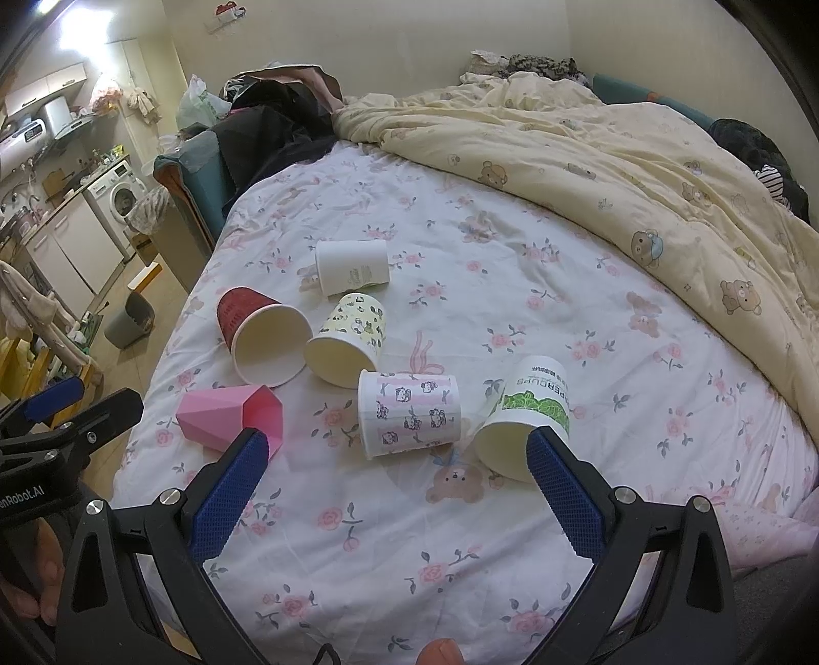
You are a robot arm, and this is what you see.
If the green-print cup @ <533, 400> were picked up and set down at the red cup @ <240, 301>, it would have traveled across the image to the left.
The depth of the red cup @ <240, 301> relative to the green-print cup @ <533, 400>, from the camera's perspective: farther.
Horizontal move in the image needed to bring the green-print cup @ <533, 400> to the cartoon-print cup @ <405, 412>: left.
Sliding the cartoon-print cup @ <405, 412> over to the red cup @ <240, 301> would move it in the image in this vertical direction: up.
